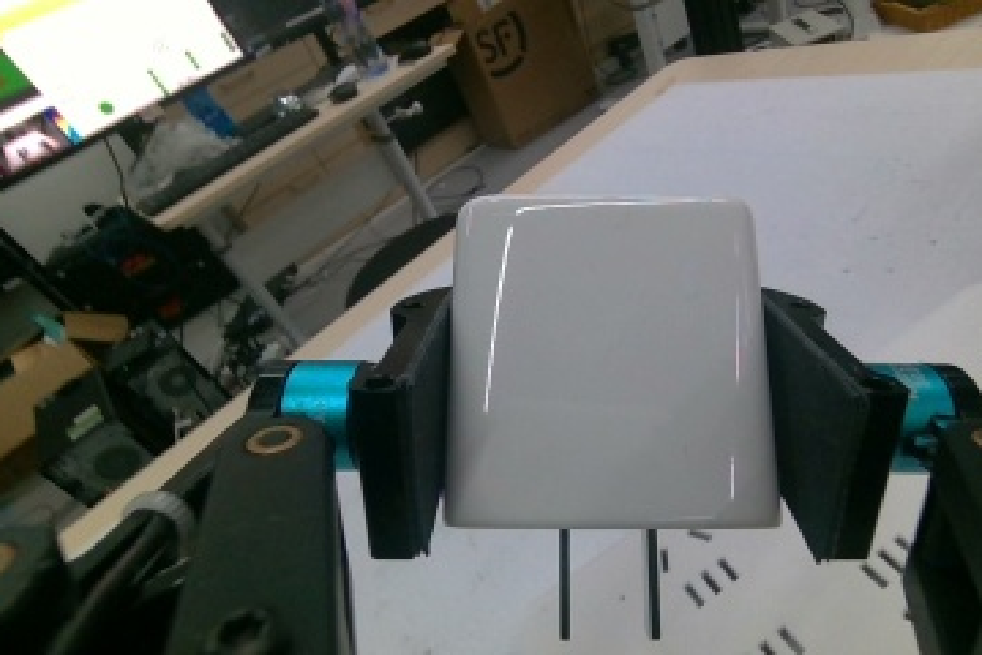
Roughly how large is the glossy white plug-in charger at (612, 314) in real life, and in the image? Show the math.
True span ≈ 5.0 cm
Edges: (612, 200), (612, 525)
Span in the image = 525 − 200 = 325 px
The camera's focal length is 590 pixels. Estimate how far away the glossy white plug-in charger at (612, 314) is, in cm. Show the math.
Distance from the camera = focal length × true span ÷ span in the image = 590 × 5.0 ÷ 325 = 9.1 cm
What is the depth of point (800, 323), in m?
0.09
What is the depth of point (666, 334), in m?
0.09
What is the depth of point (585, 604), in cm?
18.5
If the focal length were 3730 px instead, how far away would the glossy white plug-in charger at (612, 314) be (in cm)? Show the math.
Distance from the camera = focal length × true span ÷ span in the image = 3730 × 5.0 ÷ 325 = 57.4 cm
